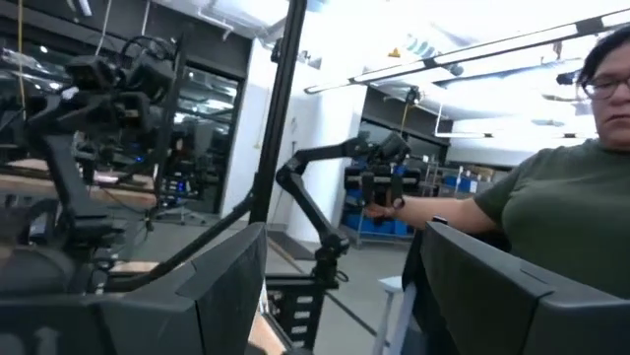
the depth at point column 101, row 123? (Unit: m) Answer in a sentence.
Along the camera's viewing axis, point column 101, row 123 is 0.50 m out.
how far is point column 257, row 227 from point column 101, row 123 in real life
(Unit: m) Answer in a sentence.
The segment joining point column 101, row 123 and point column 257, row 227 has a length of 0.53 m.
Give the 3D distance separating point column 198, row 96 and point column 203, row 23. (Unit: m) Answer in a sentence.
distance from point column 198, row 96 to point column 203, row 23 is roughly 1.11 m
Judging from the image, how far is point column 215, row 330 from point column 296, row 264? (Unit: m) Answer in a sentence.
distance from point column 215, row 330 to point column 296, row 264 is roughly 4.02 m
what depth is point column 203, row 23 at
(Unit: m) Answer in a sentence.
Point column 203, row 23 appears at a camera distance of 4.91 m.
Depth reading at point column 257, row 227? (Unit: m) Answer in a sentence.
In this image, the depth of point column 257, row 227 is roughly 0.10 m.
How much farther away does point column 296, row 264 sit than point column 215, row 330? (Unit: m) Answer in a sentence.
The front-to-back separation from point column 215, row 330 back to point column 296, row 264 is 3.88 m.
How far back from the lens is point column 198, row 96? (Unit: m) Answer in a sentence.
Point column 198, row 96 appears at a camera distance of 5.05 m.
